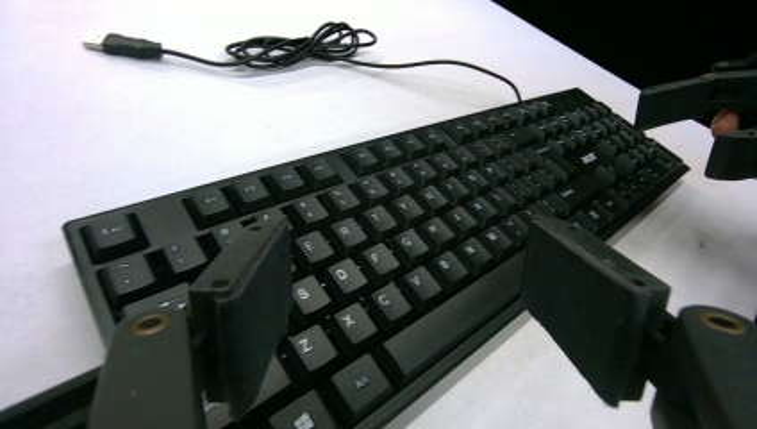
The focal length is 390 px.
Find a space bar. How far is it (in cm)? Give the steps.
Position in the image: (416, 347)
Endpoints: (448, 302), (470, 333)
Span in the image = √((470 - 448)² + (333 - 302)²) = 38 px
Actual span ≈ 1.5 cm
Depth = focal length · actual span / span in the image = 390 · 1.5 / 38 = 15.4 cm
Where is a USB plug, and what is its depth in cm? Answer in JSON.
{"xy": [111, 43], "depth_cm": 25.5}
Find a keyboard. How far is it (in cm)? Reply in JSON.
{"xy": [411, 206], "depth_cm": 20.2}
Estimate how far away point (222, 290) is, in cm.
6.8
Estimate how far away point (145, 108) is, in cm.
23.2
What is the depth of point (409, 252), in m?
0.181
